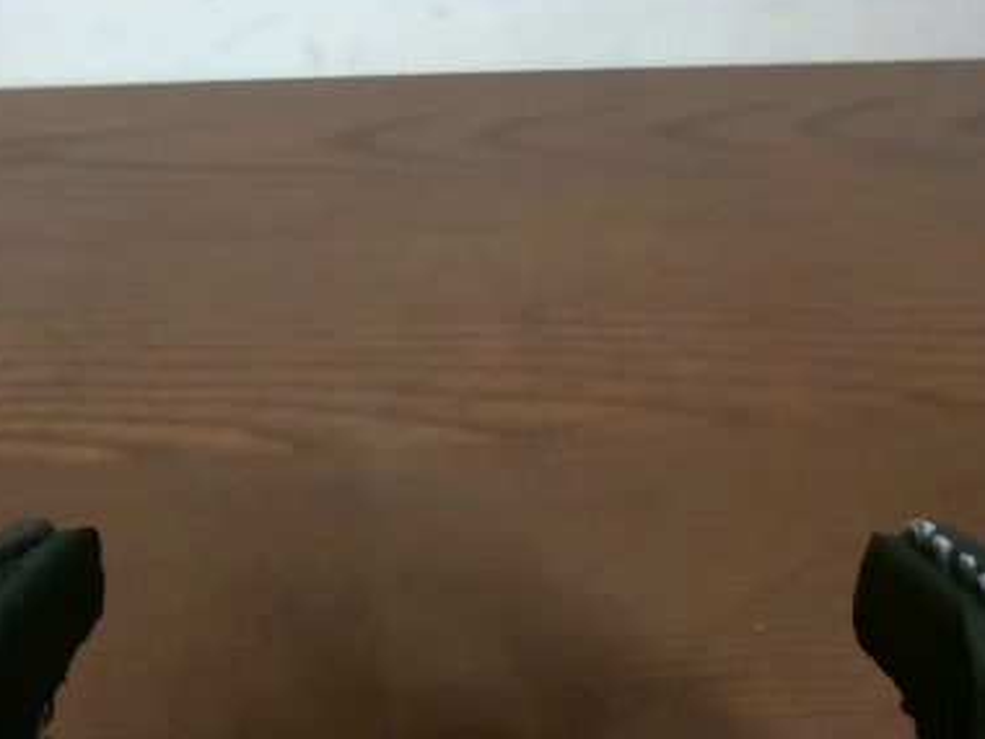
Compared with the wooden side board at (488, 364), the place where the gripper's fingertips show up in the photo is lower.
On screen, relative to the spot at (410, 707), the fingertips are higher.
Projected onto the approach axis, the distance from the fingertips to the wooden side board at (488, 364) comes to 23 cm.
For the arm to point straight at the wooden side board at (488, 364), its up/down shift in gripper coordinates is 12 cm down.
